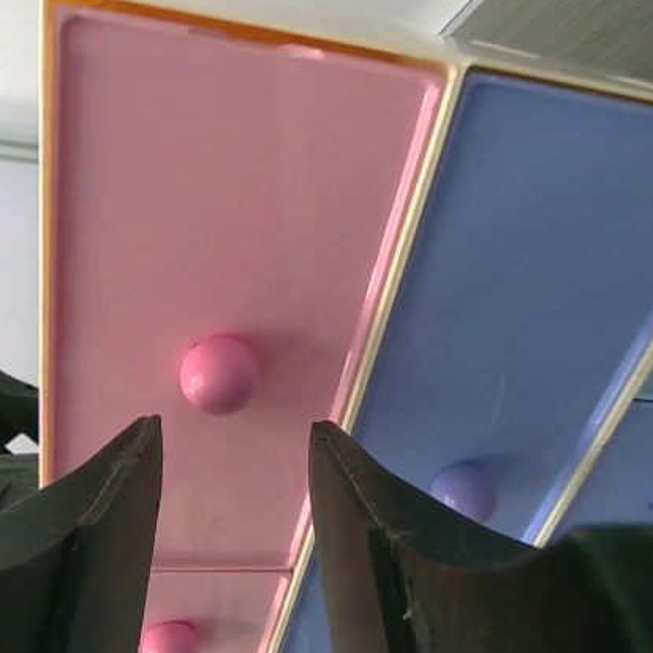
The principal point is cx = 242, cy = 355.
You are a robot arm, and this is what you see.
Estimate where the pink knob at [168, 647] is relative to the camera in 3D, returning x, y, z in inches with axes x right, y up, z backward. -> [-1.0, -3.8, -7.9]
